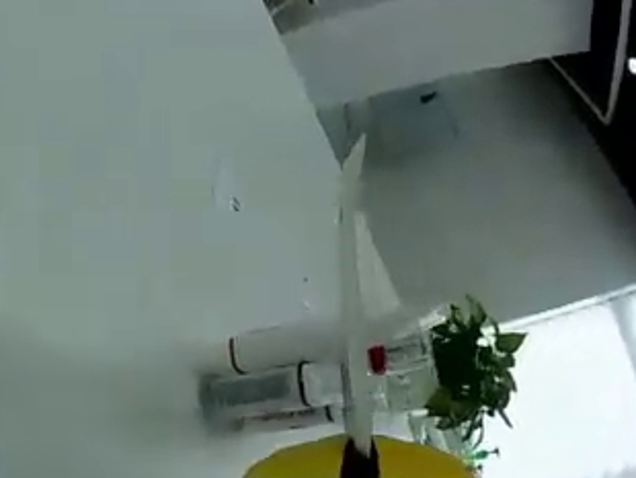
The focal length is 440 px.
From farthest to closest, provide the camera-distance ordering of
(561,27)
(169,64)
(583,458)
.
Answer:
(561,27)
(583,458)
(169,64)

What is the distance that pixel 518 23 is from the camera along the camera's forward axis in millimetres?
2309

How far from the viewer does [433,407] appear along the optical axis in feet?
3.209

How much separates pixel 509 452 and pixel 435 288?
112.9 cm

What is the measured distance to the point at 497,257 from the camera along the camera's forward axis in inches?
103.87

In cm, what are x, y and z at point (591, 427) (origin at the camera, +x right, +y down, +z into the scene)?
(153.4, 108.7, 193.6)

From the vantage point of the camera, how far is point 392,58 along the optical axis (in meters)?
2.551

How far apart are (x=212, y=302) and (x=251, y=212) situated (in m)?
0.159

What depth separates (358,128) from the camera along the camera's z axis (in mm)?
3521

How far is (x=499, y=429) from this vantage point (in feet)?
7.008

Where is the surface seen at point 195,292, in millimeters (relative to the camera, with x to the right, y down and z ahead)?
(-94, 41, 323)

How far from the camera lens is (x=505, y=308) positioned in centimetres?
245.8

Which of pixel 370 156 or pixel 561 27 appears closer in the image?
pixel 561 27

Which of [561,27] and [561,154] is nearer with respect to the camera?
[561,27]

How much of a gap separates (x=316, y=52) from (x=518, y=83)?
193.2 centimetres

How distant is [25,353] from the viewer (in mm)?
159

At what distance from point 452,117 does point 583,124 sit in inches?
43.56

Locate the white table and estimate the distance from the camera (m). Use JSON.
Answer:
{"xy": [27, 335], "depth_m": 0.164}
